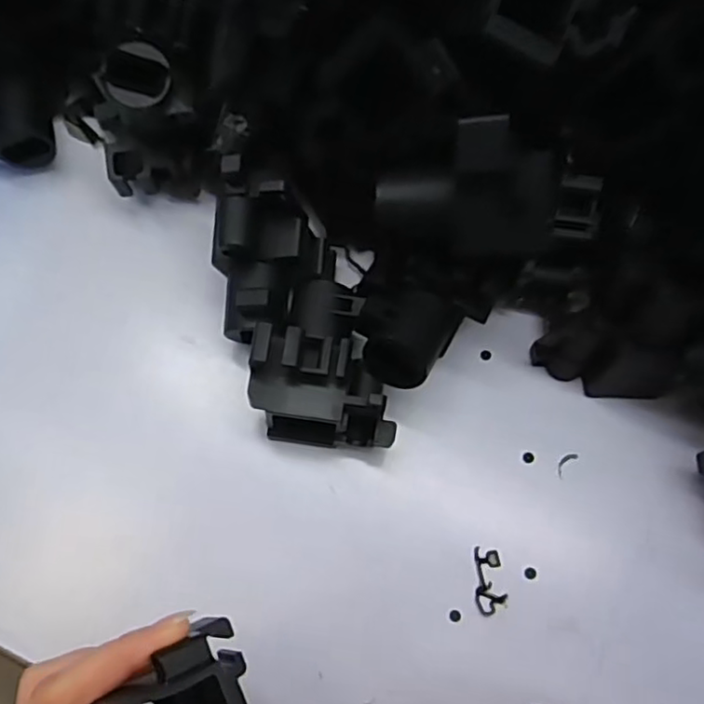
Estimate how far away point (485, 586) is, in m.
0.28
